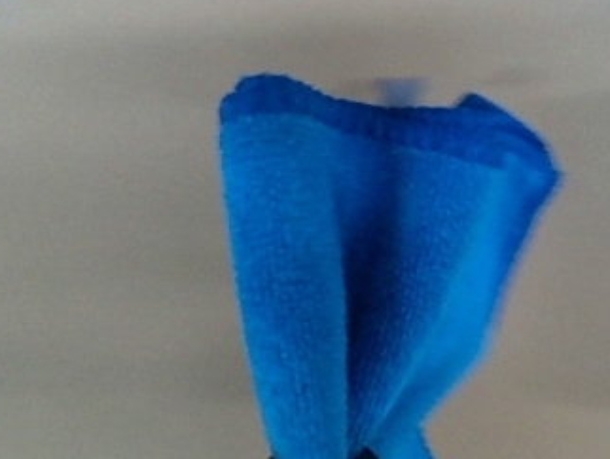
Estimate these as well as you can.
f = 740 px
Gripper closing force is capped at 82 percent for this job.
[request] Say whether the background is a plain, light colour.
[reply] Yes, it is.
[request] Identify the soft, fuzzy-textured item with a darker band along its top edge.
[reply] It is a terry-style cloth or towel.
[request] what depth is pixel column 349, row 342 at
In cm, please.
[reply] Estimated at 16.6 cm.
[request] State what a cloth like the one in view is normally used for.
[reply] It is normally used for wiping, cleaning or drying things.
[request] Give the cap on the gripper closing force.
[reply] 82 percent
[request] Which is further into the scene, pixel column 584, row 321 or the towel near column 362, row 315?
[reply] Pixel column 584, row 321 is the farther one.
